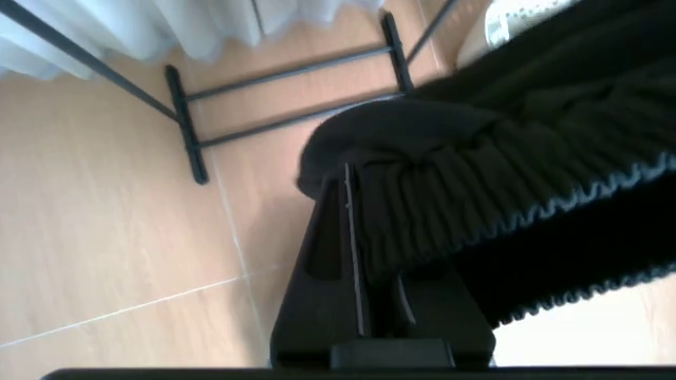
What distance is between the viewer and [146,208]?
1.12 m

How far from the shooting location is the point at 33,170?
110.5 cm

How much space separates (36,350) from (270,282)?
2.416 feet

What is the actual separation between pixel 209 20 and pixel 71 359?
1.12 meters

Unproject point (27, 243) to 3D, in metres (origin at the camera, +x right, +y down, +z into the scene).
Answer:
(-0.963, 0.179, 1.084)

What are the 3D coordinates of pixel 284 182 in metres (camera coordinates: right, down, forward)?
(-0.165, -0.018, 1.161)

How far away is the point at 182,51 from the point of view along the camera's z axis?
1148mm

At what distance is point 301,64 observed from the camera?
46.73 inches

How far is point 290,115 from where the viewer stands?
1.17m

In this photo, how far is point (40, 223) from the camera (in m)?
1.09

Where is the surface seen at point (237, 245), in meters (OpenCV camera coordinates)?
(-0.316, 0.190, 1.131)

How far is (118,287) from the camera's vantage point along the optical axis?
1.09m

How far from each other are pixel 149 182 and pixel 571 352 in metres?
1.55

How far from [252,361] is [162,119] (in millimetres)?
841

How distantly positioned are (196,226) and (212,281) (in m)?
0.18

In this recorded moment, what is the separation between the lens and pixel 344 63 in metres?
1.20

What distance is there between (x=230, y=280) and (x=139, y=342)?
0.34 m

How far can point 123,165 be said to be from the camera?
112.6 centimetres
